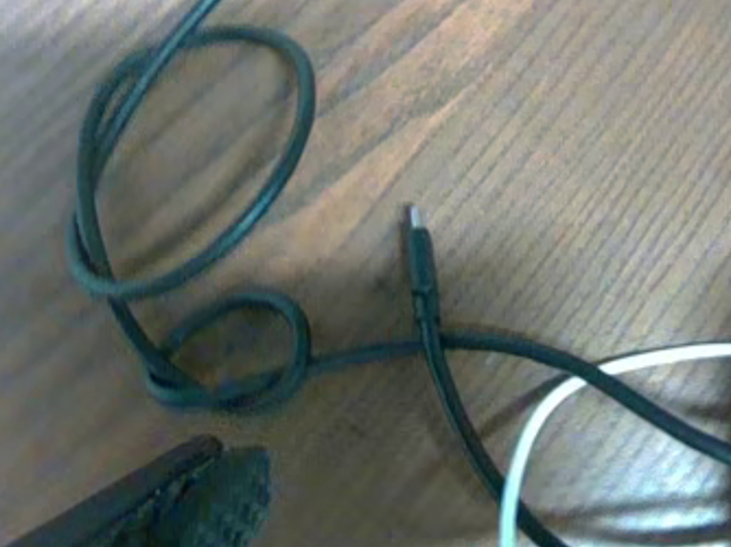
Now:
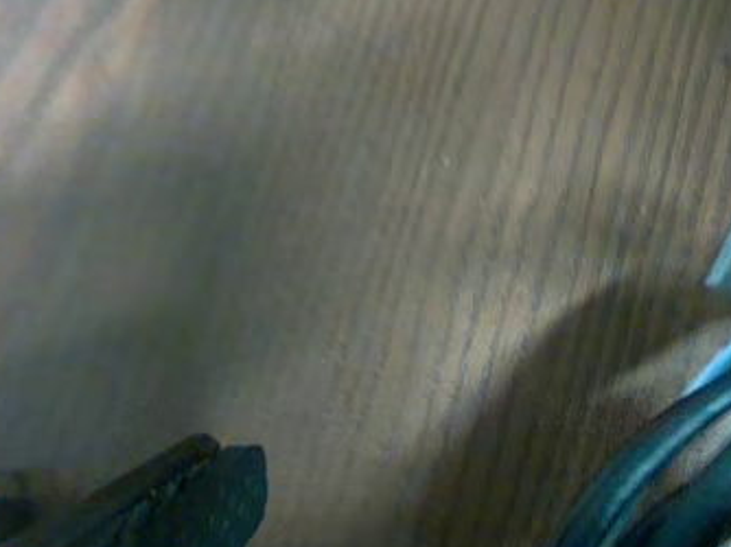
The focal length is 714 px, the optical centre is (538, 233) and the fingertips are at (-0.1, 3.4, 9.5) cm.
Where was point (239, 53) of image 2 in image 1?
out of view
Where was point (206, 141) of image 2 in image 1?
[632, 20]
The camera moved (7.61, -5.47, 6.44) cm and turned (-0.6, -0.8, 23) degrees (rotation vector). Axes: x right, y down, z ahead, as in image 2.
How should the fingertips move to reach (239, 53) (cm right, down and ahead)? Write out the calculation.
In image 1: out of view, so can't triangulate
Depth by eye: about 16.0 cm
Right of the camera = (x - centre x) * depth / focal length = (239 - 538) * 16.0 / 714 = -6.7 cm
Down from the camera = (y - centre y) * depth / focal length = (53 - 233) * 16.0 / 714 = -4.0 cm
Offset = (right, down, depth) - fingertips = (-6.7, -4.0, 16.0) - (-0.1, 3.4, 9.5) = (-6.6, -7.4, 6.5) cm
If I closed now, would that point be between the fingertips? no
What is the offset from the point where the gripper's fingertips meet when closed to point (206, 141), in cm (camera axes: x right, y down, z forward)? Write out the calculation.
In image 1: (632, 20)
Lens distortion: small
With the camera's turn undone = (632, 20) rotated by (0.6, 0.8, -23) degrees = (550, -10)
Parallax in x = 550 - 206 = 344 px
Pixels from centre = 550 - 538 = 12 px
Depth = (focal length * move right - pixels from centre * move ahead) / parallax = (714 * 7.61 - 12 * 6.44) / 344 = (5433.54 - 77.28) / 344 = 5356.26 / 344 = 15.6 cm
Right of the camera = (x - centre x) * depth / focal length = (206 - 538) * 15.6 / 714 = -7.3 cm
Down from the camera = (y - centre y) * depth / focal length = (141 - 233) * 15.6 / 714 = -2.0 cm
Offset = (right, down, depth) - fingertips = (-7.3, -2.0, 15.6) - (-0.1, 3.4, 9.5) = (-7.2, -5.4, 6.1) cm
If I closed now, would that point be between the fingertips? no
